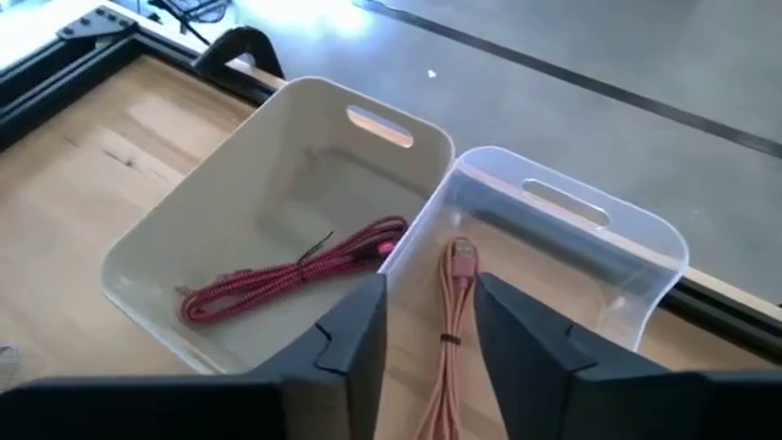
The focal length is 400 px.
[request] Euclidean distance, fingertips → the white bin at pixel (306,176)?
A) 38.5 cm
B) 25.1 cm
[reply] B)
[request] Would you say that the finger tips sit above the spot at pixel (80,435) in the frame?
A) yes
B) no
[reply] A)
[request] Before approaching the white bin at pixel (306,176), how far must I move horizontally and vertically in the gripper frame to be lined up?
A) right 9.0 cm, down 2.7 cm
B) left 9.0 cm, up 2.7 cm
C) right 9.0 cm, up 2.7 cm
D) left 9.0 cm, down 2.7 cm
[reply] D)
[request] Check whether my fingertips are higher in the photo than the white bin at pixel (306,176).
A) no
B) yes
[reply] A)
